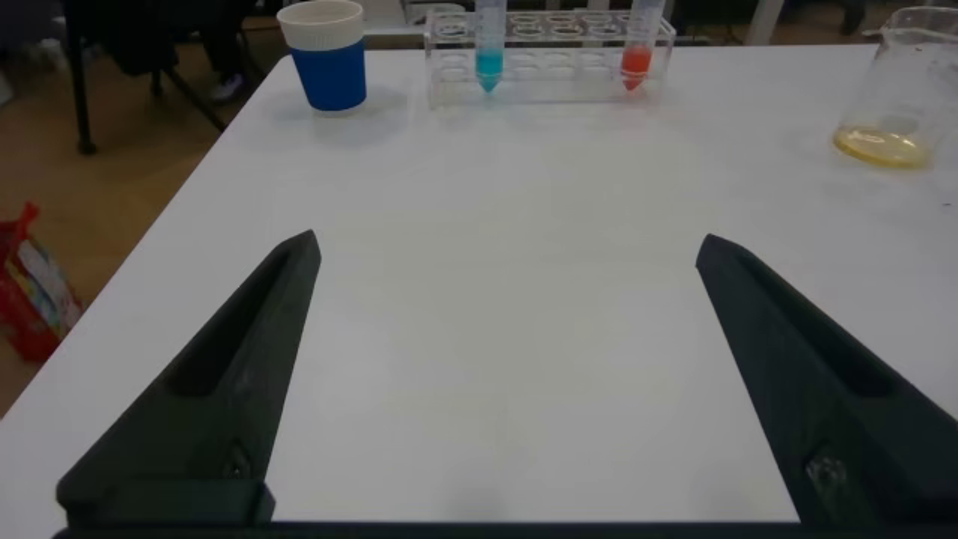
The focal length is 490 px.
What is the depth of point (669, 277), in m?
0.312
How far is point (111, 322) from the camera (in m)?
0.289
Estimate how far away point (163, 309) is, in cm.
29.7
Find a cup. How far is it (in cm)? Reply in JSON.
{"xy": [334, 65], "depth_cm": 43.8}
